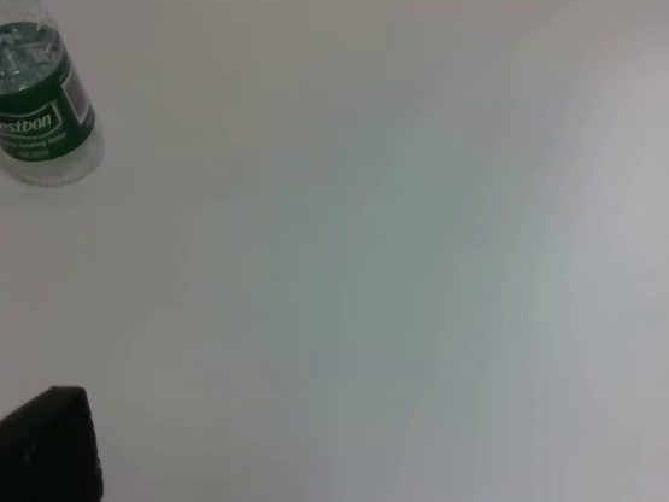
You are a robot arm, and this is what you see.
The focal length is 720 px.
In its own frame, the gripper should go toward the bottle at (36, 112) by 16.7 cm left and 0.9 cm up.
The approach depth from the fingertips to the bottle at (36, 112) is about 24.9 cm.
